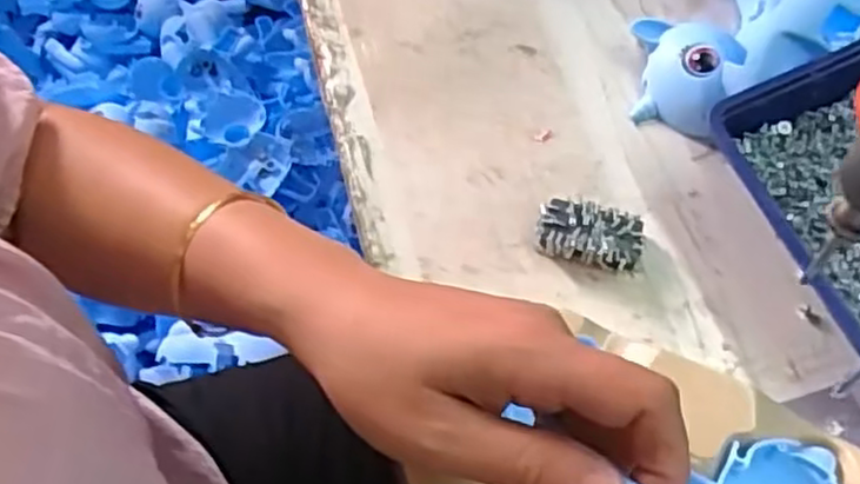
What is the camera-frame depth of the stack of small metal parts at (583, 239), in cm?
41.4
